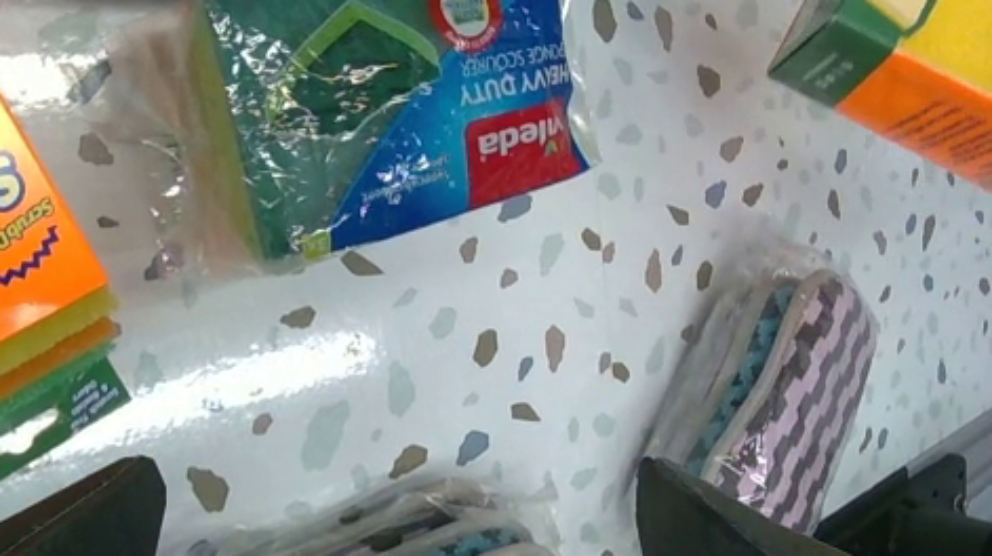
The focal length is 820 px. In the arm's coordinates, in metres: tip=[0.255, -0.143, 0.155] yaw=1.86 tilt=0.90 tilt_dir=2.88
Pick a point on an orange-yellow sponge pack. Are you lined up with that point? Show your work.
Orange-yellow sponge pack: at (948, 22)
Where the gripper would land if it went straight down: (165, 370)
Offset right in the picture ≈ 0.213 m
Offset up in the picture ≈ 0.114 m
Picture right, in the arm's axes = (cos(yaw), sin(yaw)) = (cos(1.86), sin(1.86)) = (-0.285, 0.958)
Picture up, in the arm's axes = (-sin(yaw), cos(yaw)) = (-0.958, -0.285)
Move = offset right × picture right + offset up × picture up = 0.213 × (-0.285, 0.958) + 0.114 × (-0.958, -0.285) = (-0.170, 0.172) m
Target = tip + move = (0.255, -0.143) + (-0.170, 0.172) = (0.085, 0.029) m
Length of the move = √((-0.170)² + 0.172²) = 0.242 m
Lined up (within 0.02 m)? 0.242 ≥ 0.02, so no
